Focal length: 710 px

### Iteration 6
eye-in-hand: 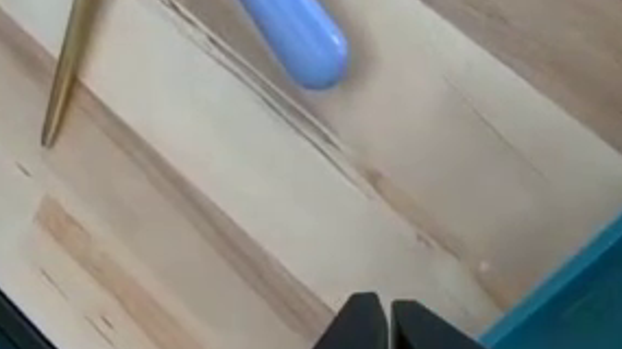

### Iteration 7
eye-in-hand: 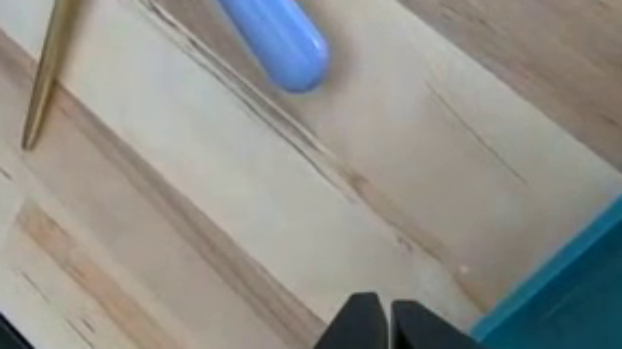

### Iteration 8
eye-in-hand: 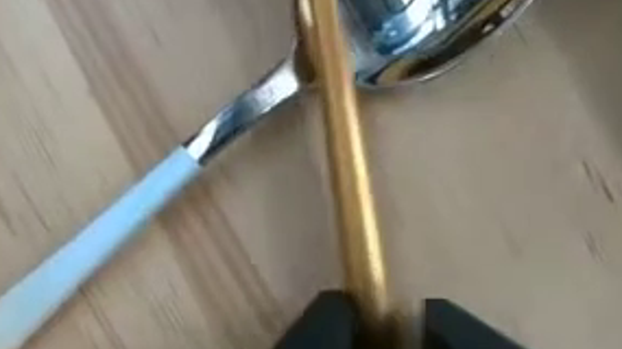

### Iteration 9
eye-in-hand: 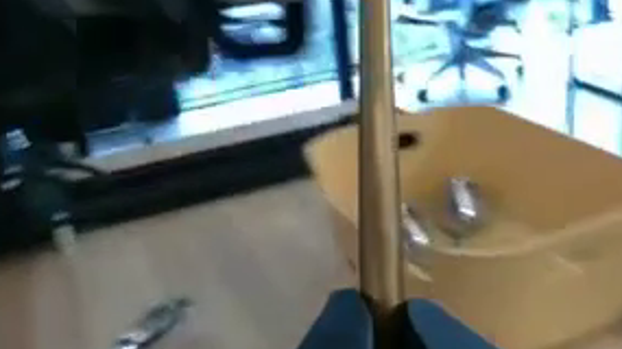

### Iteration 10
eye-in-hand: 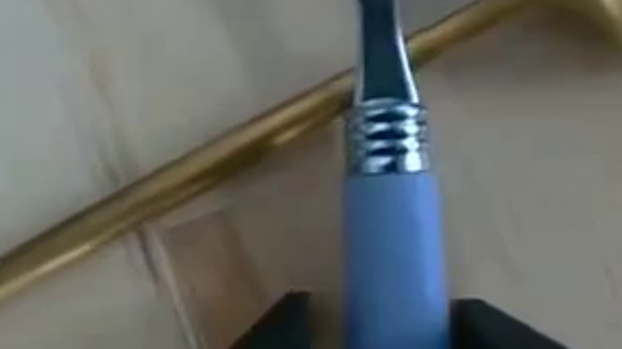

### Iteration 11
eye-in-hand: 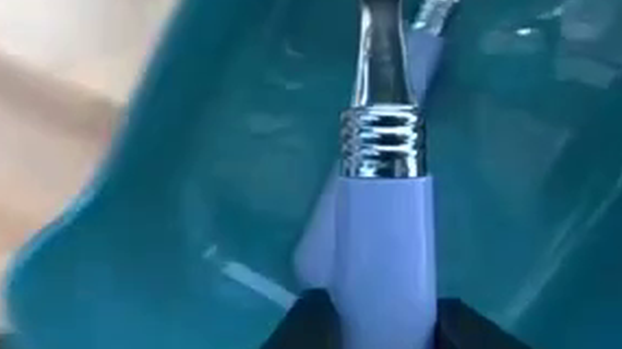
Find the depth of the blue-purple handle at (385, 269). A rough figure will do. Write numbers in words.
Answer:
nine centimetres
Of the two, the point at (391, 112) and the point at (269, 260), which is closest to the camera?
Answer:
the point at (391, 112)
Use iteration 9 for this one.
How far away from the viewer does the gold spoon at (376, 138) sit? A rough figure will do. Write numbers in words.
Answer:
ten centimetres
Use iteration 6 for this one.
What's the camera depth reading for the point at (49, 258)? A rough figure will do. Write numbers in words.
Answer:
twenty-six centimetres
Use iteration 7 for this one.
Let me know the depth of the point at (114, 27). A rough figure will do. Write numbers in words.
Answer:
twenty-three centimetres
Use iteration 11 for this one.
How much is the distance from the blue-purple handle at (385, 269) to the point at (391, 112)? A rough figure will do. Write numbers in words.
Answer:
two centimetres
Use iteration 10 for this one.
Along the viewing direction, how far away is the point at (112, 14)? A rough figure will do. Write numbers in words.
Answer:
eleven centimetres
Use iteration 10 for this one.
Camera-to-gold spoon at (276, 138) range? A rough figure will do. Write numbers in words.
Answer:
eleven centimetres
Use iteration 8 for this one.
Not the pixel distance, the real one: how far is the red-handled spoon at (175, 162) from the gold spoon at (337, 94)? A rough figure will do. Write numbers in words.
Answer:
three centimetres
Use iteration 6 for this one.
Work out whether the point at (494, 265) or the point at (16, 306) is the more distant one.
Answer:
the point at (16, 306)
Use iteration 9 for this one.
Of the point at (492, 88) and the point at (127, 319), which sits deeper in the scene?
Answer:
the point at (492, 88)
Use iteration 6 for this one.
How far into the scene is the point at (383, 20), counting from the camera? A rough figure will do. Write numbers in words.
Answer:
nineteen centimetres
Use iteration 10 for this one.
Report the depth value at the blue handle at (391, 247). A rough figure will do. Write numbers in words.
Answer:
nine centimetres
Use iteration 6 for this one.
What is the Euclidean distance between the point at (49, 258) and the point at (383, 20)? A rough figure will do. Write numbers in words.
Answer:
fifteen centimetres
